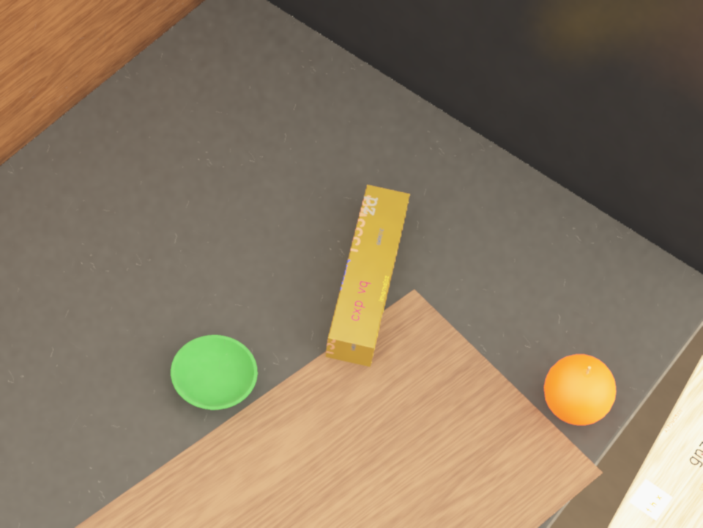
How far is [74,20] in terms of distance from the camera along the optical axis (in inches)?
58.56

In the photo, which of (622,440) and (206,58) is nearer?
(206,58)

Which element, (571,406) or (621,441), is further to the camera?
(621,441)

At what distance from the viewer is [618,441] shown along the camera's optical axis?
1.822 metres

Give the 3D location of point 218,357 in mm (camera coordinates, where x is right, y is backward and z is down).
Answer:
(-128, -1394, 90)

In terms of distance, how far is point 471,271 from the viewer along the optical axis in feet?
4.869

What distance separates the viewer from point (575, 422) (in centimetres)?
136.4

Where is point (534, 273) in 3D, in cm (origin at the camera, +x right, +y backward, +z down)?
(18.8, -148.9, 1.0)

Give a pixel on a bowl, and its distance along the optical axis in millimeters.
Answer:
[214,372], 1385 millimeters

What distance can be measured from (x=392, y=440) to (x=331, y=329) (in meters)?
0.120

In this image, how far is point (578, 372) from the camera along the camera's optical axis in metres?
1.353

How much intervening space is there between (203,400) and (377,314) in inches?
7.30

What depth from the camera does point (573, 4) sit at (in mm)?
1387

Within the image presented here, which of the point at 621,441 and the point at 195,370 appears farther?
the point at 621,441

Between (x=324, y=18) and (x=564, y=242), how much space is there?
382mm

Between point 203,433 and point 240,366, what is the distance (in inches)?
3.04

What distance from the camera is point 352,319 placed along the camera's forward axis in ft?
4.572

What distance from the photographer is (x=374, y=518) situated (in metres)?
1.317
